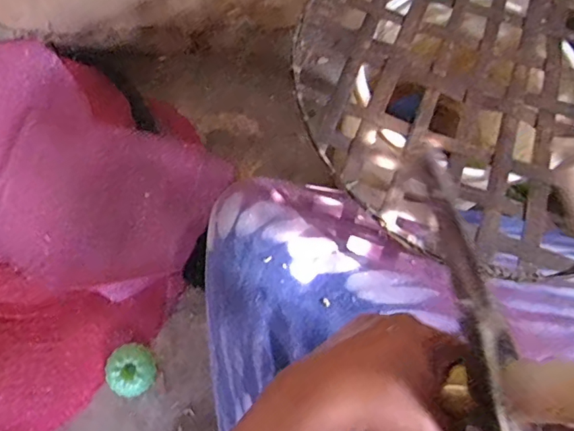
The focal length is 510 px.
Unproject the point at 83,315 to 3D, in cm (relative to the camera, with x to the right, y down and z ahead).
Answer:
(-26.1, 12.6, 63.5)

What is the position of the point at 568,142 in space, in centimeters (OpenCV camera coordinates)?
(12.2, -3.2, 23.2)

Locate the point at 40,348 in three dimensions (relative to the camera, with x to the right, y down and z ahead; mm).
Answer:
(-307, 164, 619)

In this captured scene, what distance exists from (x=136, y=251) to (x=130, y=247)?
0.010 m

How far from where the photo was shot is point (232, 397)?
489mm

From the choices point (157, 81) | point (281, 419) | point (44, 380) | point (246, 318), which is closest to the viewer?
point (281, 419)

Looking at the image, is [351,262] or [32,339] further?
[32,339]

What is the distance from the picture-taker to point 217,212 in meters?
0.565

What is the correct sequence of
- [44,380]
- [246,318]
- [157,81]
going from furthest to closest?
1. [157,81]
2. [44,380]
3. [246,318]

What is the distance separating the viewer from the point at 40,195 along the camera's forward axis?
2.258 feet

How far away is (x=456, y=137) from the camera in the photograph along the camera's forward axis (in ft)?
1.671

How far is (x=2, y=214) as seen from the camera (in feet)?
2.217

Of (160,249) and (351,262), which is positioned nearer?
(351,262)

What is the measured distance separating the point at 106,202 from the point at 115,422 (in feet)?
0.921

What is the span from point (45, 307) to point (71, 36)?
1.323ft

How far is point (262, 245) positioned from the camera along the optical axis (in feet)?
1.718

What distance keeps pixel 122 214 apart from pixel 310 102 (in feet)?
1.089

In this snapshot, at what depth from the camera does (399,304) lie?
1.629 ft

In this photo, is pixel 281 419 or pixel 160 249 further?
pixel 160 249

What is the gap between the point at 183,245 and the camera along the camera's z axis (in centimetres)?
68.1

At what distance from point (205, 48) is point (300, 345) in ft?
1.642

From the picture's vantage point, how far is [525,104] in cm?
53.0

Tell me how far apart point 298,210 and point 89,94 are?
39.4 cm
